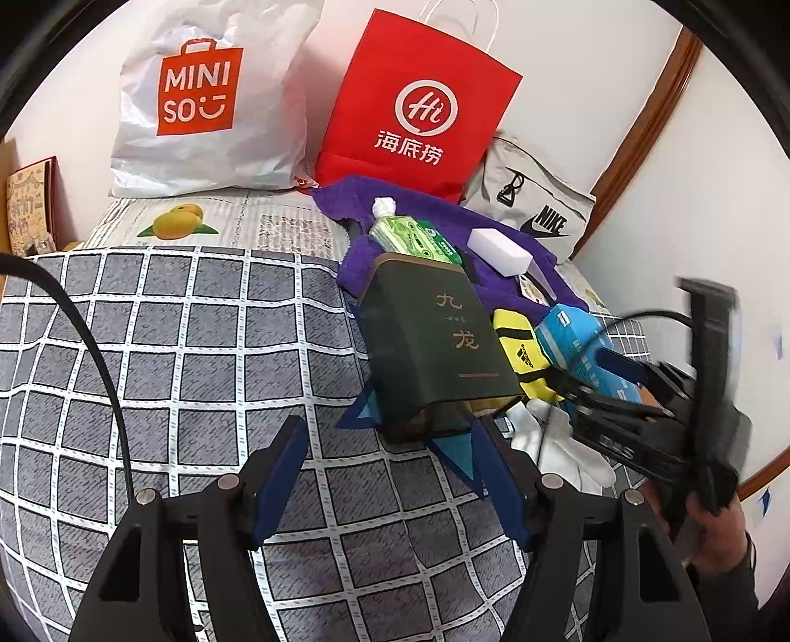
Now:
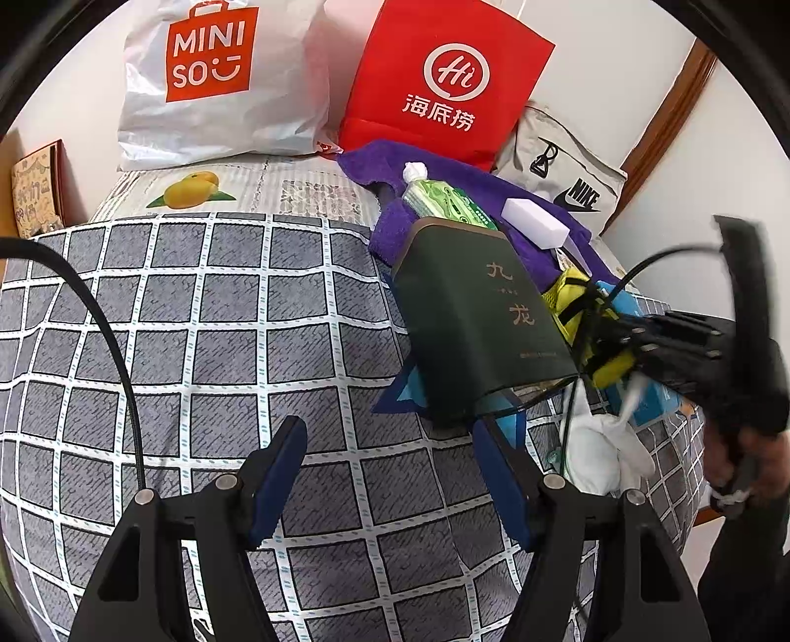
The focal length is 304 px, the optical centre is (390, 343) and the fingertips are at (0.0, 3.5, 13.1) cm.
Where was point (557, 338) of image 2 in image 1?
[501, 360]
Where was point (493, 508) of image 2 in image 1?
[450, 514]
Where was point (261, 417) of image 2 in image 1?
[239, 430]
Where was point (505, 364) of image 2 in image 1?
[446, 383]
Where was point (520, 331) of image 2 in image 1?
[463, 354]
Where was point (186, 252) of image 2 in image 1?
[174, 282]
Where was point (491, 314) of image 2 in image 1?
[436, 340]
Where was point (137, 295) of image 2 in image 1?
[130, 319]
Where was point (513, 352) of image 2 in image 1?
[454, 373]
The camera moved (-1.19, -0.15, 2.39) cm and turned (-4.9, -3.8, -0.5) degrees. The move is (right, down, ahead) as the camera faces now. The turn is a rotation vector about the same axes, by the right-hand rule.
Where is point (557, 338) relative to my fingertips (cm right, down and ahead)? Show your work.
Same point in image 1: (501, 360)
Lens distortion: too large to triangulate
Depth by eye ≈ 15.9 cm
Right of the camera ≈ 9.8 cm
Down from the camera ≈ -0.3 cm
From the fingertips = (right, down, depth) − fingertips = (9.8, -0.3, 15.9) − (0.0, 3.5, 13.1) = (9.8, -3.8, 2.8) cm
Would the fingertips close on that exact spot? no
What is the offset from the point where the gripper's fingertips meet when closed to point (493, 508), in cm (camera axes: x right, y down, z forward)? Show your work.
Same point in image 1: (450, 514)
Lens distortion: too large to triangulate
Depth by eye ≈ 15.2 cm
Right of the camera ≈ 6.1 cm
Down from the camera ≈ 9.7 cm
From the fingertips = (right, down, depth) − fingertips = (6.1, 9.7, 15.2) − (0.0, 3.5, 13.1) = (6.1, 6.2, 2.1) cm
Would the fingertips close on that exact spot? no
